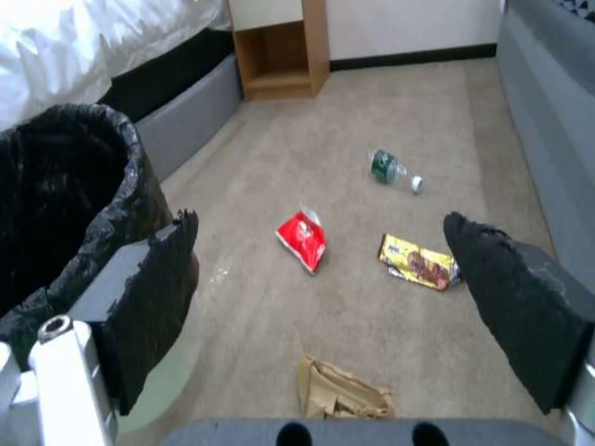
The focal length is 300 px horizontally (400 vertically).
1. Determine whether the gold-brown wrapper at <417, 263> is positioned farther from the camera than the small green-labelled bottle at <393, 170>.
No
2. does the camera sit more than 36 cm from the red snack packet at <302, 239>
Yes
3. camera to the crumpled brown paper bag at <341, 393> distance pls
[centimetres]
46.7 cm
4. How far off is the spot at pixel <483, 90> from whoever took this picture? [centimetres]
122.2 cm
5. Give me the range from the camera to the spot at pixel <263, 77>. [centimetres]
166.1 cm
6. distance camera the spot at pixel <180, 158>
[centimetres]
124.4 cm
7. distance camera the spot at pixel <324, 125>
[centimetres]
127.0 cm
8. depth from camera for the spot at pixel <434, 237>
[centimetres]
73.0 cm
